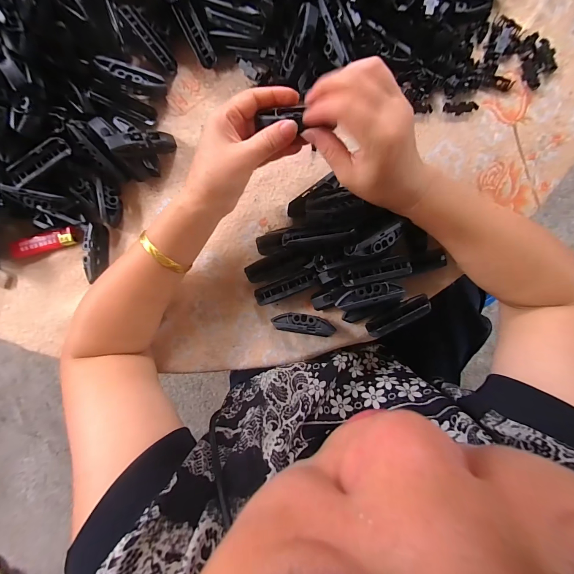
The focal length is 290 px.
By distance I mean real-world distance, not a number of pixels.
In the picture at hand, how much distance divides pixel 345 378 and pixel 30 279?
407 mm

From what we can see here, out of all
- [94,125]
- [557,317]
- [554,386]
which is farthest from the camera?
[94,125]

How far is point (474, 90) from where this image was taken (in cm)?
31.2

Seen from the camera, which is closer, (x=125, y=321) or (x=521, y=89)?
(x=125, y=321)

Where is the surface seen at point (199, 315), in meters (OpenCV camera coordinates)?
(-0.105, 0.035, 0.347)

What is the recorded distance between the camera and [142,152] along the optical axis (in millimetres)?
316

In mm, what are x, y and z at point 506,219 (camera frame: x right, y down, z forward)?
(203, -63, 268)

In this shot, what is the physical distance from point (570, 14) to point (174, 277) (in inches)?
19.18

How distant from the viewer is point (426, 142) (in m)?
0.323

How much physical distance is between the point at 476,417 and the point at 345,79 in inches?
11.95

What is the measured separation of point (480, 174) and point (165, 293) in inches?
14.24

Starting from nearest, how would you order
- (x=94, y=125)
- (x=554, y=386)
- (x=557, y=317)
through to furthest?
(x=554, y=386)
(x=557, y=317)
(x=94, y=125)

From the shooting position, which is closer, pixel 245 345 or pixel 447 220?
pixel 447 220

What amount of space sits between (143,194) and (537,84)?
1.464 ft

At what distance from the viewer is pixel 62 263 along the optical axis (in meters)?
0.354

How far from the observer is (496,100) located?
31.2 cm

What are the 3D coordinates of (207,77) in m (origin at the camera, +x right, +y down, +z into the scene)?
(-0.092, -0.243, 0.337)

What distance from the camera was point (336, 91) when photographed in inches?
8.48

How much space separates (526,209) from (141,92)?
446 mm

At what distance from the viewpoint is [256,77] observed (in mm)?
327

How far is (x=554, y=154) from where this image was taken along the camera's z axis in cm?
30.9

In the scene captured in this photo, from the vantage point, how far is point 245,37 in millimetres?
307
